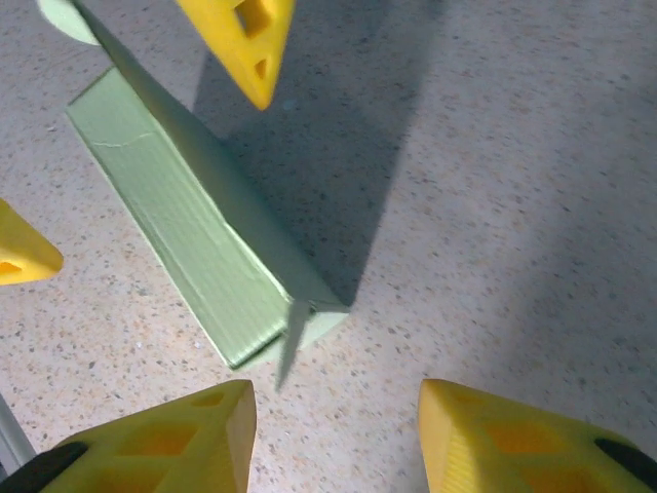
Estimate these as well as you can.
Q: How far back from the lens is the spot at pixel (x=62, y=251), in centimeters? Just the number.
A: 28.7
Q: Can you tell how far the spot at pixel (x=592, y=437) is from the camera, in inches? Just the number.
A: 2.5
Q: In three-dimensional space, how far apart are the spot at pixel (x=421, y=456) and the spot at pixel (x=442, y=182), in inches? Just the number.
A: 6.6
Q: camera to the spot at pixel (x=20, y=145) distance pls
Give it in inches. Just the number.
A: 12.2
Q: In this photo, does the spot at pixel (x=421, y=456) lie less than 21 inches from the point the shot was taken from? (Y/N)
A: Y
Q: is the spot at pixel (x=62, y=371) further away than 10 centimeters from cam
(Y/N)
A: Y
